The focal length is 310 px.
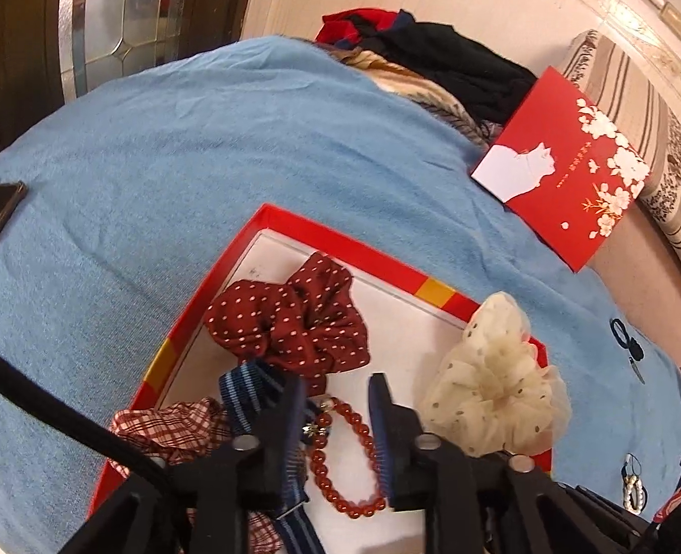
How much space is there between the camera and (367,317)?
21.0 centimetres

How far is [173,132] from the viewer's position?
26.9 cm

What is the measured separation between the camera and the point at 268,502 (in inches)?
2.36

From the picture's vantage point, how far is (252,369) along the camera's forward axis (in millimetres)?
133

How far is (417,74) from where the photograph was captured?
0.494 m

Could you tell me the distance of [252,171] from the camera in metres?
0.266

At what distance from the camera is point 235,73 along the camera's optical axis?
1.243 feet

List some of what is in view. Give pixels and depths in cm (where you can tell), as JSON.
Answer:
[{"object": "red card", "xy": [568, 167], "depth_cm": 34.8}, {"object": "red bead bracelet", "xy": [366, 445]}, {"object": "cream scrunchie", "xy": [492, 384], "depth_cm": 18.1}, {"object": "pearl bracelet", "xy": [636, 490]}, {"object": "blue cloth", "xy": [163, 141], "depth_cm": 25.6}, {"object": "red-rimmed tray", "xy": [343, 249], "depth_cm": 21.8}]

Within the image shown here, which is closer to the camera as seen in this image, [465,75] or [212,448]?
[212,448]

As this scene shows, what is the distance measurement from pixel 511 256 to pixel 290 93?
36.6 centimetres

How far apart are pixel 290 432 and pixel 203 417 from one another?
61 millimetres

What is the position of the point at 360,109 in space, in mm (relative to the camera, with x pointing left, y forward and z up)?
(-29, 411, 247)

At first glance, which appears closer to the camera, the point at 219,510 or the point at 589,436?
the point at 219,510

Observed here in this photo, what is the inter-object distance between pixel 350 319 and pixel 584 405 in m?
0.298

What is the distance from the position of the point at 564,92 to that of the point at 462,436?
0.475 metres

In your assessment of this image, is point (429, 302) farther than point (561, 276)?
No

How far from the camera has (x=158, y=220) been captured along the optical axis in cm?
20.4

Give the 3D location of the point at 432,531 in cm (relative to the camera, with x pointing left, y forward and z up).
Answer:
(-1.9, 4.6, -5.2)
